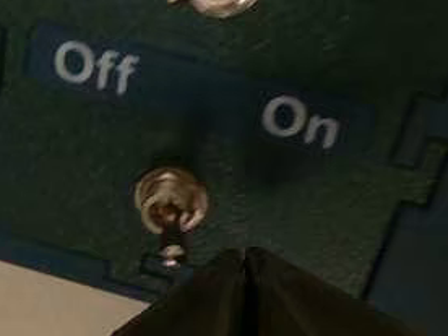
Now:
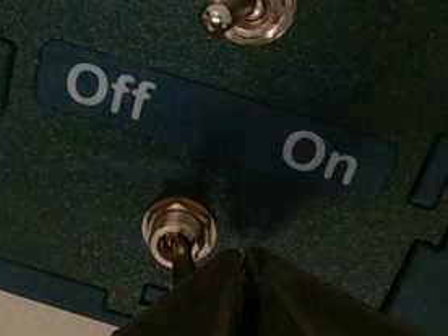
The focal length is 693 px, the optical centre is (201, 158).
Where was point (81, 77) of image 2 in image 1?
[68, 55]
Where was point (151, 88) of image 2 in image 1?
[134, 62]
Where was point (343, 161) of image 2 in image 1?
[323, 125]
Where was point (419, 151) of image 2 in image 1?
[397, 112]
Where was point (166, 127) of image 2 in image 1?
[151, 100]
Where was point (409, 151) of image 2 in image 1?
[387, 112]
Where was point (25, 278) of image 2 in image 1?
[31, 251]
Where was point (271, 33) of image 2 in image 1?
[242, 2]
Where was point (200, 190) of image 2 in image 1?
[188, 159]
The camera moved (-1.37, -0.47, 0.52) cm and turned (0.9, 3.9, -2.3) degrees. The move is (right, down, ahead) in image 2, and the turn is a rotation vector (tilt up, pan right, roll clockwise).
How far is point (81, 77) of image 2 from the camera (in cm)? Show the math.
In image 1: (68, 55)
Lens distortion: small
With the camera's turn undone = (68, 55) rotated by (-0.9, -3.9, 2.3) degrees = (23, 58)
Disparity in x = 23 − 81 = -58 px
Pixels from centre = 23 − 201 = -178 px
Depth = (focal length × move right − pixels from centre × move ahead) / disparity = (693 × (-1.37) − (-178) × 0.52) / (-58) = (-949.41 − (-92.56)) / (-58) = -856.85 / (-58) = 14.8 cm
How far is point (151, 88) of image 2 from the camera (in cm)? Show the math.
In image 1: (134, 62)
Lens distortion: small
With the camera's turn undone = (134, 62) rotated by (-0.9, -3.9, 2.3) degrees = (90, 69)
Disparity in x = 90 − 151 = -61 px
Pixels from centre = 90 − 201 = -111 px
Depth = (focal length × move right − pixels from centre × move ahead) / disparity = (693 × (-1.37) − (-111) × 0.52) / (-61) = (-949.41 − (-57.72)) / (-61) = -891.69 / (-61) = 14.6 cm
